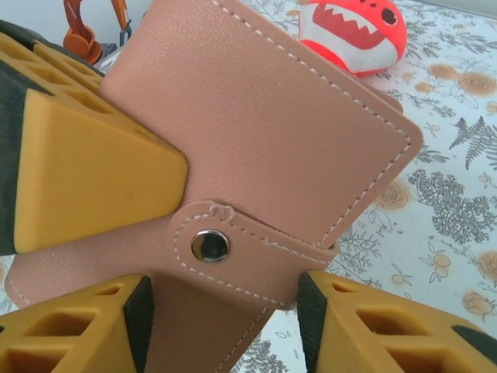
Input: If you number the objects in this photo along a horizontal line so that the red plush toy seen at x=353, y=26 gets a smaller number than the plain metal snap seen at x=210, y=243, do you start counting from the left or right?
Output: right
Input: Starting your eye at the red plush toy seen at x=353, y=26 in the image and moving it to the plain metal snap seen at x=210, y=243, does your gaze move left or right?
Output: left
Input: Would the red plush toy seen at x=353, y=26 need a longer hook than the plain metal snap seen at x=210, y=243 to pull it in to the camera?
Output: yes
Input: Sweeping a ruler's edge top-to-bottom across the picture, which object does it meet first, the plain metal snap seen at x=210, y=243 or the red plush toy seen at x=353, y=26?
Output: the red plush toy
